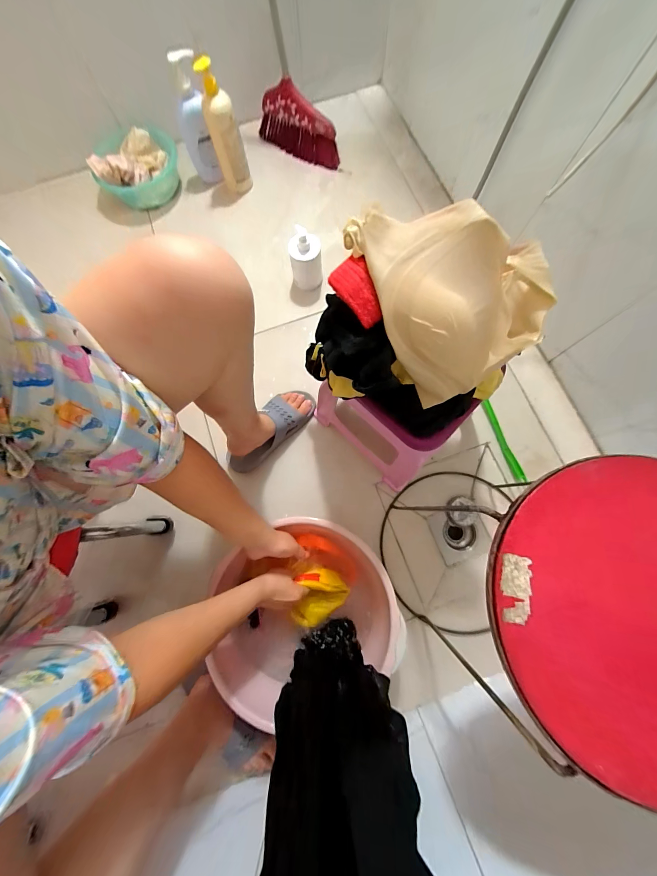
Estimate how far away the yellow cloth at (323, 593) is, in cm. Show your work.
Opposite edges: (314, 565), (313, 628)
Actual size ≈ 13.0 cm
Size in the image = √((314 - 313)² + (628 - 565)²) = 63 px
Focal length ≈ 290 px
Depth = focal length · actual size / size in the image = 290 · 13.0 / 63 = 59.8 cm
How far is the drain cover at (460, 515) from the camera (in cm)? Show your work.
Opposite edges: (448, 514), (477, 514)
Actual size ≈ 7.1 cm
Size in the image = 477 - 448 = 29 px
Depth = focal length · actual size / size in the image = 290 · 7.1 / 29 = 71.0 cm
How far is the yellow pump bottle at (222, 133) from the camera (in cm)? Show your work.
Opposite edges: (201, 55), (242, 195)
Actual size ≈ 40.7 cm
Size in the image = √((242 - 201)² + (195 - 55)²) = 146 px
Depth = focal length · actual size / size in the image = 290 · 40.7 / 146 = 80.8 cm
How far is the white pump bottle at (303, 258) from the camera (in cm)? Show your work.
Opposite edges: (303, 227), (307, 291)
Actual size ≈ 17.1 cm
Size in the image = √((307 - 303)² + (291 - 227)²) = 64 px
Depth = focal length · actual size / size in the image = 290 · 17.1 / 64 = 77.5 cm
